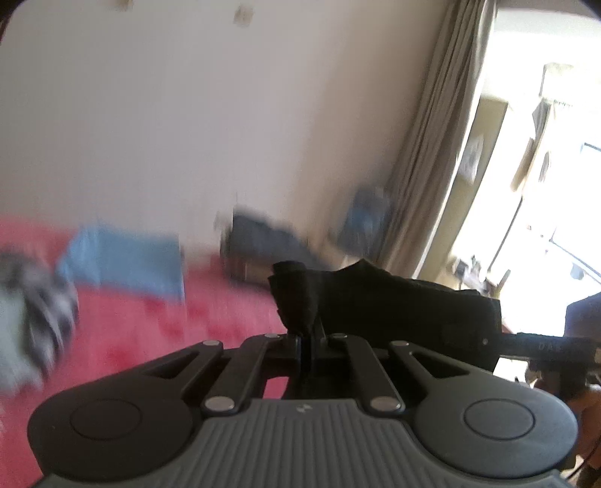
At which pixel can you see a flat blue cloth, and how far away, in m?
(124, 263), 0.524 m

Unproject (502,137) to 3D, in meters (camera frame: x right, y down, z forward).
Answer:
(1.341, -0.809, 1.395)

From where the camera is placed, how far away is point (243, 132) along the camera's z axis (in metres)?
1.290

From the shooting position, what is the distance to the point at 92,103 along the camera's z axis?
92.1cm

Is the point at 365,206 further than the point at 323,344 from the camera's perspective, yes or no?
Yes

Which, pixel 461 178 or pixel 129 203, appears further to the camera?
pixel 461 178

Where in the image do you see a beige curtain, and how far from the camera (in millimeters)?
(436, 150), 1335 millimeters

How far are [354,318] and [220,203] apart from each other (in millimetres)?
1404

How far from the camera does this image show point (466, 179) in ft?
4.835

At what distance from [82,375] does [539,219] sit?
8.252ft

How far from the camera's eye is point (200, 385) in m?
0.071

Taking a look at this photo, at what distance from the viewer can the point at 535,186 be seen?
1.563 metres

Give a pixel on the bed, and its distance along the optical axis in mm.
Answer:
(124, 338), 381 mm

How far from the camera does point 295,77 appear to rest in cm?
122.8

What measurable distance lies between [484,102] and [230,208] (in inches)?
69.40

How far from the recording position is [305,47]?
45.55 inches

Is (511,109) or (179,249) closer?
(179,249)

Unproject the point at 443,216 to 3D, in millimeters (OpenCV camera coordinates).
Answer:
(887, -264, 1592)

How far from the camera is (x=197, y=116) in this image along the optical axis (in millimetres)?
1170

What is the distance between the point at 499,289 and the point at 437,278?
441 mm
